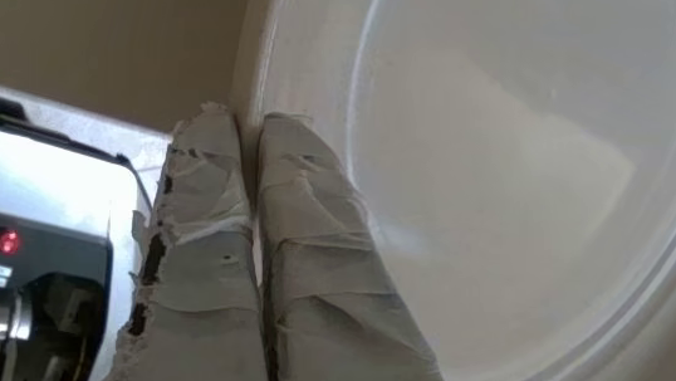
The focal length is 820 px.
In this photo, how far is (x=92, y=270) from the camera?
3.054 feet

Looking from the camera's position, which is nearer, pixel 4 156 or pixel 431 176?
pixel 431 176

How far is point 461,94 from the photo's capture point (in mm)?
191

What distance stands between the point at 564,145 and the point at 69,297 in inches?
34.91

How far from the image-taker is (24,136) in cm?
82.6

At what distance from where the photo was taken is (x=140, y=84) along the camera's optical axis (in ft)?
0.603

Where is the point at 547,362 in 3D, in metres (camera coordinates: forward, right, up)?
(0.224, 0.053, -0.045)

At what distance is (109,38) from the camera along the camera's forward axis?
0.577ft

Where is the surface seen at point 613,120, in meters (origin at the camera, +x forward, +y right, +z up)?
(0.220, 0.067, 0.018)

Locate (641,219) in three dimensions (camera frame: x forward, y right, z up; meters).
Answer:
(0.234, 0.078, -0.008)

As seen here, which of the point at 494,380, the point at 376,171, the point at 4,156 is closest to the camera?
the point at 376,171

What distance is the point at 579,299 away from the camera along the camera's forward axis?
0.229 m

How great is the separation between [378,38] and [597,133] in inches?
2.91

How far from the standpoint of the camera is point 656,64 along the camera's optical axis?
0.729ft

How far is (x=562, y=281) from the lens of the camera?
0.738ft

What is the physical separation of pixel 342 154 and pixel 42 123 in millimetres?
785

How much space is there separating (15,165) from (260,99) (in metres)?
0.764

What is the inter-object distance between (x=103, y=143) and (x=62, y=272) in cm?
16.5

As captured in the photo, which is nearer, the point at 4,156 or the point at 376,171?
the point at 376,171

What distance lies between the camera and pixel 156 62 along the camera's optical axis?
18.5cm

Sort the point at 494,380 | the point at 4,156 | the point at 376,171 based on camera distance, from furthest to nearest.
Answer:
the point at 4,156 → the point at 494,380 → the point at 376,171

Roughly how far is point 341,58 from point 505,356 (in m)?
0.096
